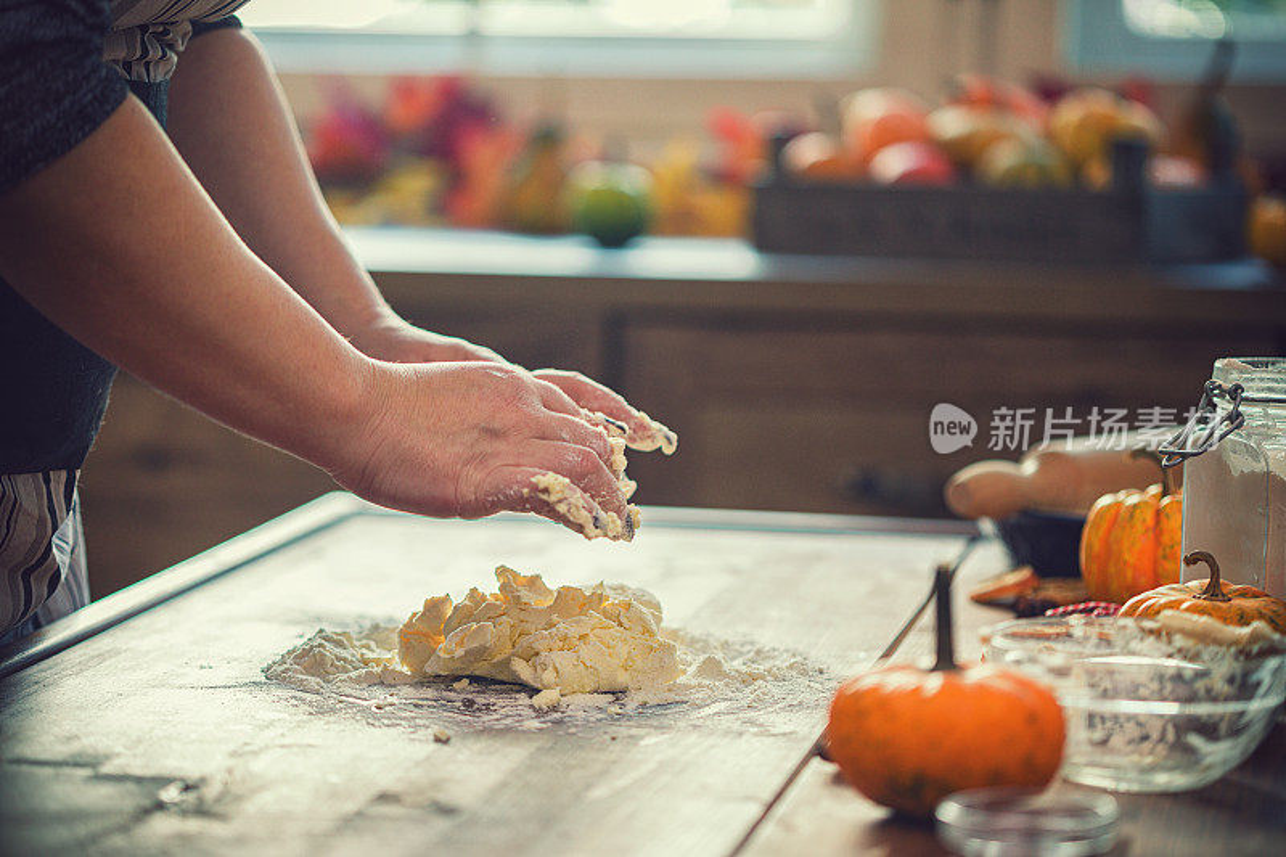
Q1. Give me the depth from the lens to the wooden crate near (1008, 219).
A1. Approximately 2257 mm.

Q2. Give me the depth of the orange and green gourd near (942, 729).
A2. Approximately 1000 mm.

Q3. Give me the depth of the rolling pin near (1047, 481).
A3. Approximately 1449 mm.

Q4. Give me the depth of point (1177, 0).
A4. Approximately 2872 mm.

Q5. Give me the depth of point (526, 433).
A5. Approximately 1157 mm.

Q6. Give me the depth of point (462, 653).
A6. Approximately 1203 mm.

